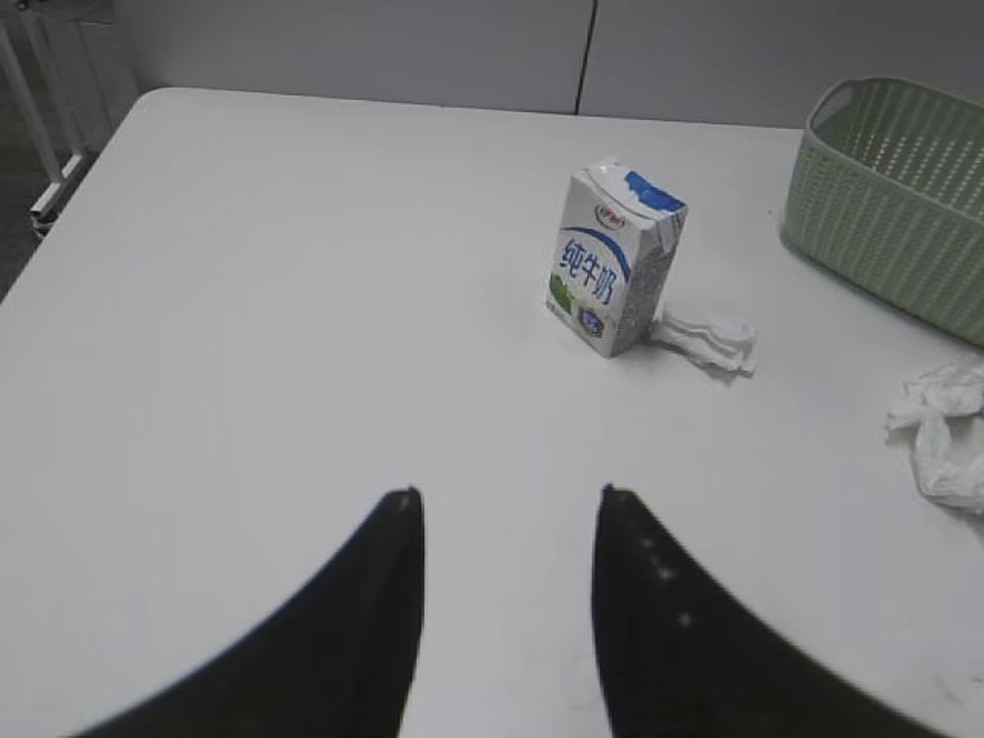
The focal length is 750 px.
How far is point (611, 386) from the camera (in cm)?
47.4
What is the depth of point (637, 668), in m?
0.09
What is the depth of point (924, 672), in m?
0.36
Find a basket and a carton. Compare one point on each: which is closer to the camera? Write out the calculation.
Basket: at (900, 200), depth: about 49.1 cm
Carton: at (611, 262), depth: about 44.6 cm
Comparison: 44.6 < 49.1
Answer: carton
